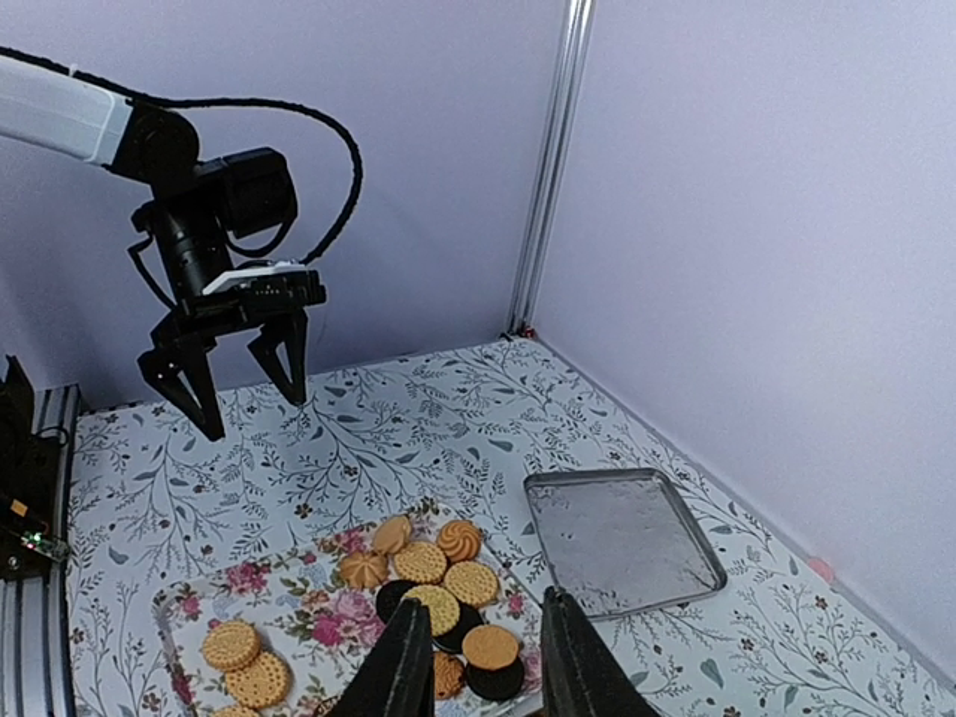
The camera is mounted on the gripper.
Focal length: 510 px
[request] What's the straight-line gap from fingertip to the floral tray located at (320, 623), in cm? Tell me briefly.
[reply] Looks like 33.8 cm.
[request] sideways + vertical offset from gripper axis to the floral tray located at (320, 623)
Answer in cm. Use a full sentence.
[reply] Move the gripper 12.9 cm to the left and 26.1 cm down.
